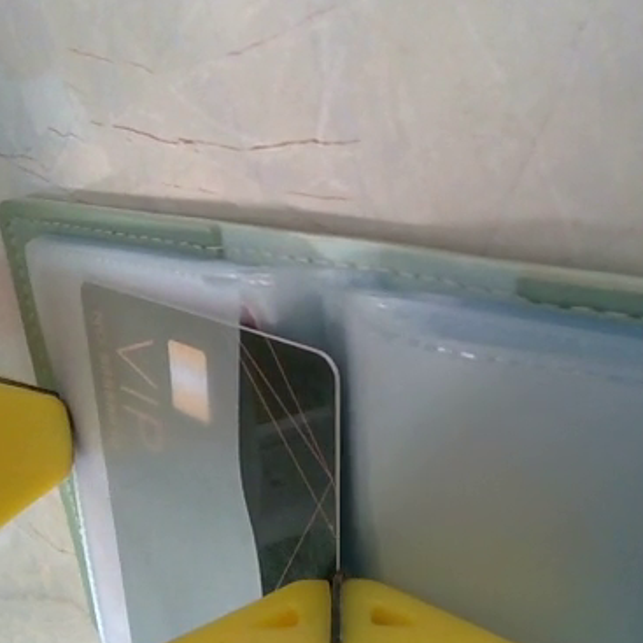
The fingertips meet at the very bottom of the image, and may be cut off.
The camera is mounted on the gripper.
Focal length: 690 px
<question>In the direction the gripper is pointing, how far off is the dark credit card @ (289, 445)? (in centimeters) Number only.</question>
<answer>0.9</answer>
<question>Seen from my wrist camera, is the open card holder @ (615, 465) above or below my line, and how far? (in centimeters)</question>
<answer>3.3 up</answer>
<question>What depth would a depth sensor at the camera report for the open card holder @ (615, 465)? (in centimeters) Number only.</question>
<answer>6.8</answer>
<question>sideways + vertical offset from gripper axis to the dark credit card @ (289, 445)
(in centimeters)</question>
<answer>0.6 to the left and 2.2 up</answer>
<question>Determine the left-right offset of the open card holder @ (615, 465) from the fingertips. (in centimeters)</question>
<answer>2.7 to the right</answer>
